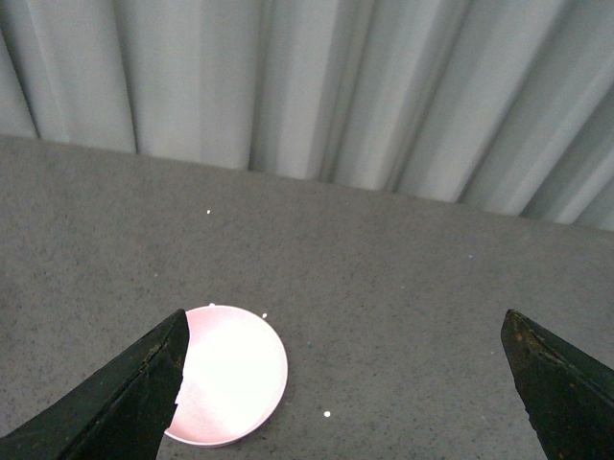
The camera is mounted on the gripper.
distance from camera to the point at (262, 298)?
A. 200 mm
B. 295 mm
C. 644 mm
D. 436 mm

D

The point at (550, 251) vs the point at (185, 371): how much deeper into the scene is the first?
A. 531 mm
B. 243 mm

B

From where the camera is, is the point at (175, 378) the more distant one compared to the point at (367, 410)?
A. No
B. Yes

A

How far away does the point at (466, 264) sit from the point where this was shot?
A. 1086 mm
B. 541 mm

B

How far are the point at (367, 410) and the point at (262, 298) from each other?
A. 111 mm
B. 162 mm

B

